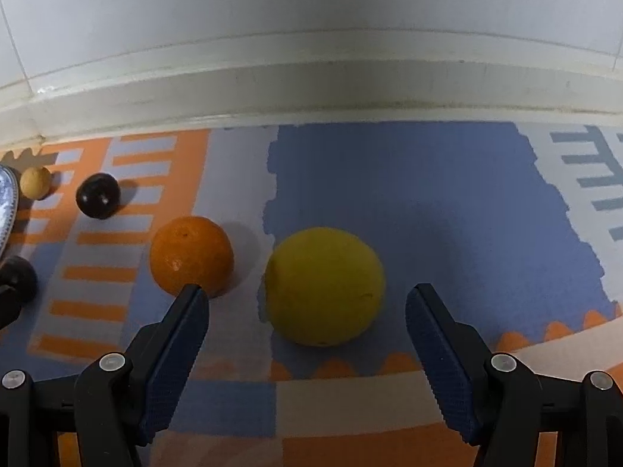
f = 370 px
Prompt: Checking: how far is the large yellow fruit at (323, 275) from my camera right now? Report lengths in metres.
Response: I'd estimate 0.129 metres.

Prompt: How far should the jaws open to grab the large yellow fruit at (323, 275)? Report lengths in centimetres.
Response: I'd estimate 4.5 centimetres.

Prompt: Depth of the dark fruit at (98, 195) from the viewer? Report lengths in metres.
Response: The dark fruit at (98, 195) sits about 0.199 metres away.

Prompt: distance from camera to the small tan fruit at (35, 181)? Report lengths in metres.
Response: About 0.216 metres.

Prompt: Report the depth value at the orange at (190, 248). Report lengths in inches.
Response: It's roughly 6.0 inches from the lens.

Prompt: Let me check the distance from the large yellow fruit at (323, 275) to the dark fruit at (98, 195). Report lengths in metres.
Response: approx 0.153 metres

